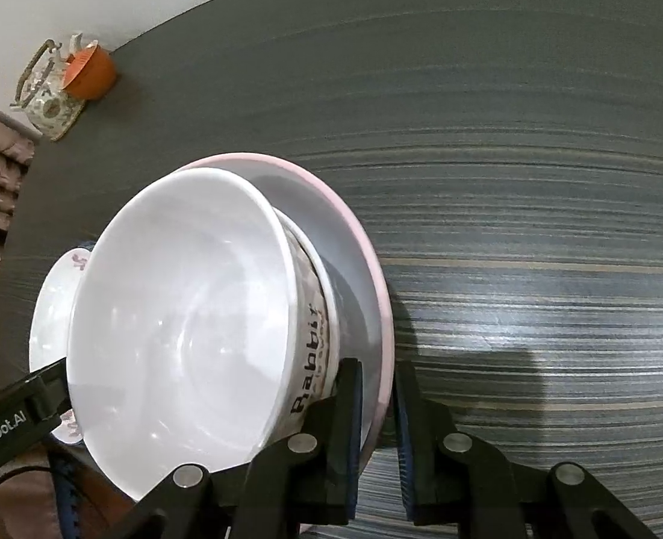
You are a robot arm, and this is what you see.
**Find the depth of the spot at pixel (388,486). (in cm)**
Somewhere near 17.9 centimetres.

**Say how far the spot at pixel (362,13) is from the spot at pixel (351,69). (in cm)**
I'd say 7.9 centimetres.

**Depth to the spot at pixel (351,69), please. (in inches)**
Approximately 10.4 inches.

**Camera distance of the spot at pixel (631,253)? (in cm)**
Approximately 16.1 centimetres.

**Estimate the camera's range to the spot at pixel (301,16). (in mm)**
It's about 311 millimetres away.

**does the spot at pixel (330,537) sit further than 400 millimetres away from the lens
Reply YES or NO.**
NO

